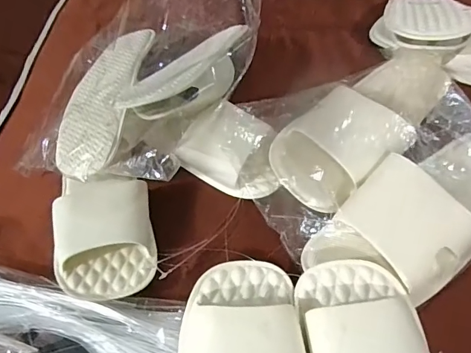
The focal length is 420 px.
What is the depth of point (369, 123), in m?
0.43
